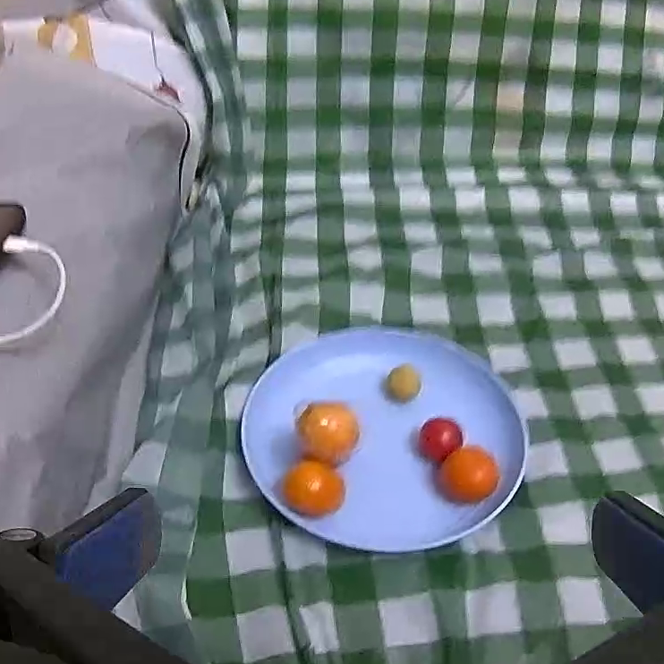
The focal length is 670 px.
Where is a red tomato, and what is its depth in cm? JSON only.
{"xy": [440, 437], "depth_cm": 44.1}
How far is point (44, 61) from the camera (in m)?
0.495
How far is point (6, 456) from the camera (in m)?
0.289
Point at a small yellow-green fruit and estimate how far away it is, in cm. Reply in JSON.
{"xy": [402, 383], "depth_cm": 48.5}
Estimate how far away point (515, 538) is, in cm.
40.6
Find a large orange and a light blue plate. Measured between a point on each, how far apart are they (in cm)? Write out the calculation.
Large orange: pixel (326, 429), depth: about 40.3 cm
Light blue plate: pixel (391, 526), depth: about 40.7 cm
Difference in the image plane: about 7.4 cm
Depth difference = 40.7 - 40.3 = 0.4 cm
Distance = sqrt(difference in the image plane^2 + depth difference^2) = sqrt(7.4^2 + 0.4^2) = 7.4 cm
